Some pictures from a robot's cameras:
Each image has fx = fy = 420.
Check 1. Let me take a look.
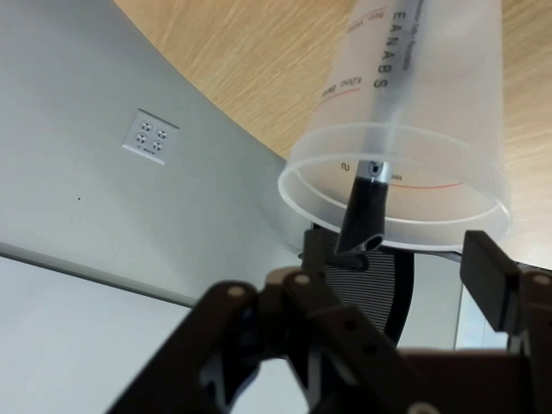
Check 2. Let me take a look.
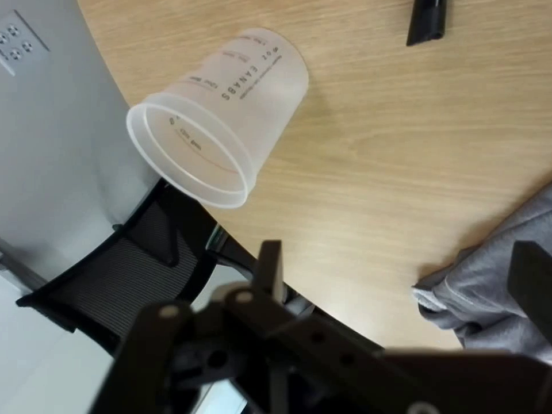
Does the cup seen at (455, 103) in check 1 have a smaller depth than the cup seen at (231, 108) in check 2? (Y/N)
Y
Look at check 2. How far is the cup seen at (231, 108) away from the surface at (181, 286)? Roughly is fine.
93 centimetres
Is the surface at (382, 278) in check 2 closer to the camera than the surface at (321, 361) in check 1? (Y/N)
N
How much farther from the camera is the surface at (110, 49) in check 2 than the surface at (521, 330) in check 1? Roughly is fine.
33 centimetres
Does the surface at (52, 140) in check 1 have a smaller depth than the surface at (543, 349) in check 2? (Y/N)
N
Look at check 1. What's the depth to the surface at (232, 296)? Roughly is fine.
11 centimetres
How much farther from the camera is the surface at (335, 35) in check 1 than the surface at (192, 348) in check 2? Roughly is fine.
13 centimetres
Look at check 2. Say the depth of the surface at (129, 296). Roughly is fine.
111 centimetres
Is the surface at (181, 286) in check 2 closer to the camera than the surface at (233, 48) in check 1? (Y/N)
N
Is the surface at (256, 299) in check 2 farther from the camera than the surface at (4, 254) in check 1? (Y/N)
N
